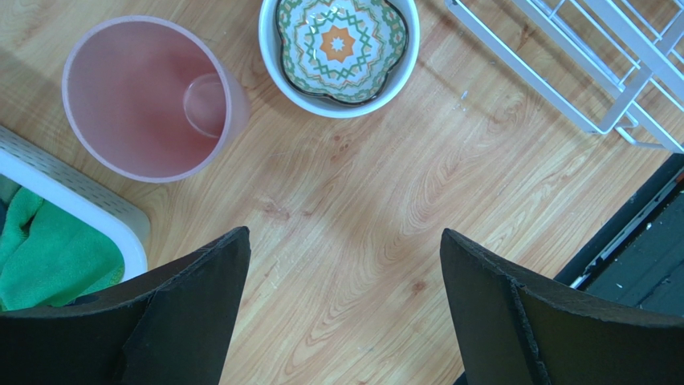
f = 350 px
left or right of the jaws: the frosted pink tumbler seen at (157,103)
left
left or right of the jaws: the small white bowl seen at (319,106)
left
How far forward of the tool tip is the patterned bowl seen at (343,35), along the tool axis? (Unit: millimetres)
~204 mm
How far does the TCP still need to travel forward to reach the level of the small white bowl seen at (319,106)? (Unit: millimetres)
~138 mm
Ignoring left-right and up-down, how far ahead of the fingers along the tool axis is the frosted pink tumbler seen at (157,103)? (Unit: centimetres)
~14 cm
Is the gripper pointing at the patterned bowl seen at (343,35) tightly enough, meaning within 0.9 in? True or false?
true
